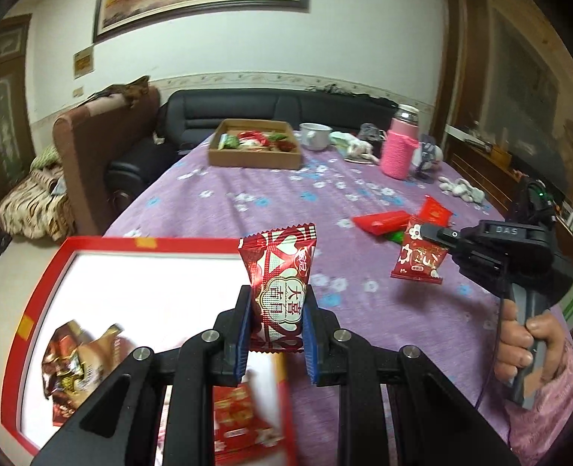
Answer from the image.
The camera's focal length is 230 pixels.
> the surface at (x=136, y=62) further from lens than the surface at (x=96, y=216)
yep
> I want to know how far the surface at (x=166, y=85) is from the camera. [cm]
138.0 centimetres
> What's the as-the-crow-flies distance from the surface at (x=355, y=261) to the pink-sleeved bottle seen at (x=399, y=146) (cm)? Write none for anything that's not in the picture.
34.6 centimetres
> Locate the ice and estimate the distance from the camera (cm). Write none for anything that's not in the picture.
none
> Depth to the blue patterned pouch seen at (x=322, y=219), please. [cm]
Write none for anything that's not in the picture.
none
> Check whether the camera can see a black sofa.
yep
